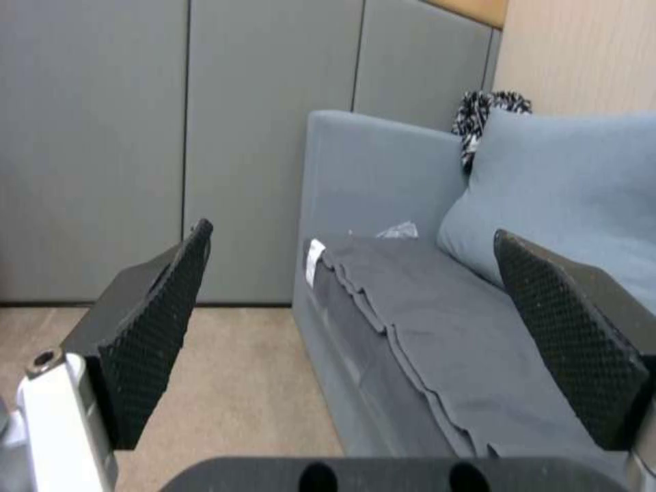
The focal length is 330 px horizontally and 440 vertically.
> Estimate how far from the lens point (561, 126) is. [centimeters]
81.3 centimeters.
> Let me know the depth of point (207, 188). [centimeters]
110.7 centimeters.
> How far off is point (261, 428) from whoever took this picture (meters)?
0.748 meters.
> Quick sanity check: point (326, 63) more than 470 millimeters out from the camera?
Yes.
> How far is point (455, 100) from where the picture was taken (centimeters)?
132.6 centimeters.
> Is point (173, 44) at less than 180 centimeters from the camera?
Yes.
